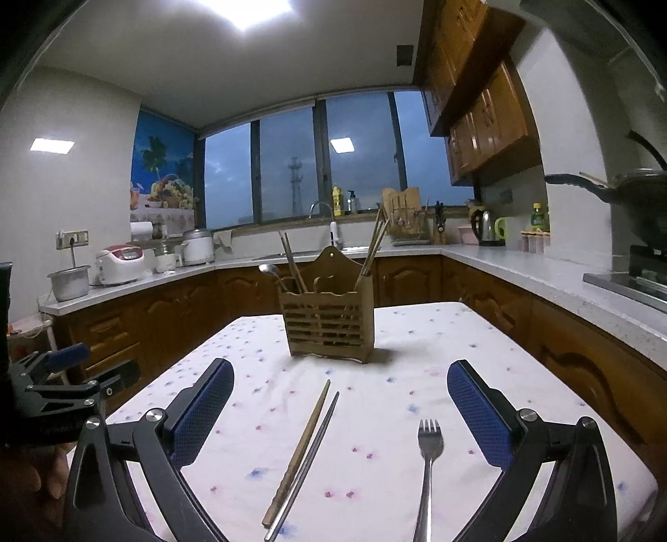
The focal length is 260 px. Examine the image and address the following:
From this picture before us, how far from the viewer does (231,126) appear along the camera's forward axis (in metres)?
2.045

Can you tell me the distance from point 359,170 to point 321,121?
60.4cm

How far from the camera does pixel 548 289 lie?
345 mm

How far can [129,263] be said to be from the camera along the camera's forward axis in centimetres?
100.8

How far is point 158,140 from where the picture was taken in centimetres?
157.8

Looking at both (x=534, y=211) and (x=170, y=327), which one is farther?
(x=170, y=327)

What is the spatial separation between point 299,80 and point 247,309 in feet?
6.127

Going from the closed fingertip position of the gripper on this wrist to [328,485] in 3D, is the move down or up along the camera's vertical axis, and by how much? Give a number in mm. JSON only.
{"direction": "down", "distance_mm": 135}

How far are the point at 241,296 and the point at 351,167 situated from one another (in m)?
1.367

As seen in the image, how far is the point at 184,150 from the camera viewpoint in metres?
1.942

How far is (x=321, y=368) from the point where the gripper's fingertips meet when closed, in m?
0.280

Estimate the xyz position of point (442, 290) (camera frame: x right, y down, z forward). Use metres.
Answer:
(0.584, 0.028, 1.353)

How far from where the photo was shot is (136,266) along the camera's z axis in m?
1.059

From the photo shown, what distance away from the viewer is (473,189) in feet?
6.058

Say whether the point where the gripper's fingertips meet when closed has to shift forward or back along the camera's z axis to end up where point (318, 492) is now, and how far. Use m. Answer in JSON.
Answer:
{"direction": "forward", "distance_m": 0.035}

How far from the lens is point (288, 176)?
2.115 metres

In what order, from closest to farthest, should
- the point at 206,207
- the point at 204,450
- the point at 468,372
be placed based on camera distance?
the point at 468,372
the point at 204,450
the point at 206,207

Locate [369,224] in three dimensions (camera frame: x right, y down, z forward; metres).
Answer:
(0.242, -0.454, 1.889)

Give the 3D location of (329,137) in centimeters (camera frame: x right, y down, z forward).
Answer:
(-7.6, -129.5, 199.2)

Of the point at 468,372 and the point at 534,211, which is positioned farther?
the point at 534,211

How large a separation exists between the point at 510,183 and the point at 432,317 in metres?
1.370

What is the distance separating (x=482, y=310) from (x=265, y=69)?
6.883 feet

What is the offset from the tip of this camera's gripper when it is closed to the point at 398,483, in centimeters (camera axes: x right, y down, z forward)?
(5.0, 13.1, 3.6)

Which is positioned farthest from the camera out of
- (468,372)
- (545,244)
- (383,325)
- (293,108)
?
(293,108)

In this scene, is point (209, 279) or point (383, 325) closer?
point (383, 325)

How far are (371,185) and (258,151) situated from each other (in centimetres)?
111.1

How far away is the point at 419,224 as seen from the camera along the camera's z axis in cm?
167.7
